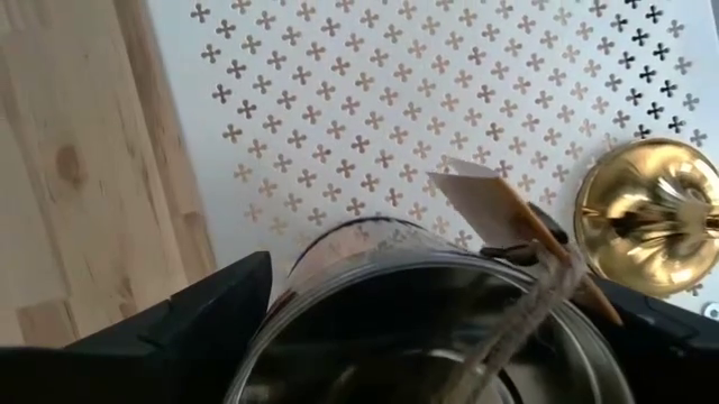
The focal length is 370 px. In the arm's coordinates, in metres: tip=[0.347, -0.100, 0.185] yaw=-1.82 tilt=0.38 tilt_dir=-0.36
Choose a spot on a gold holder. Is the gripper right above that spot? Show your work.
Gold holder: pixel (647, 198)
Where the gripper would land: (401, 264)
Error right in the image ~ 0.104 m
Error up in the image ~ 0.022 m
Image right, in the arm's axes = (cos(yaw), sin(yaw)) = (cos(-1.82), sin(-1.82)) = (-0.247, -0.969)
Image up, in the arm's axes = (-sin(yaw), cos(yaw)) = (0.969, -0.247)
Move = error right * image right + error up * image up = 0.104 * (-0.247, -0.969) + 0.022 * (0.969, -0.247) = (-0.004, -0.106) m
Target = tip + move = (0.347, -0.100) + (-0.004, -0.106) = (0.343, -0.206) m
Length of the move = sqrt((-0.004)**2 + (-0.106)**2) = 0.106 m
Lined up (within 0.02 m)? 0.106 >= 0.02, so no
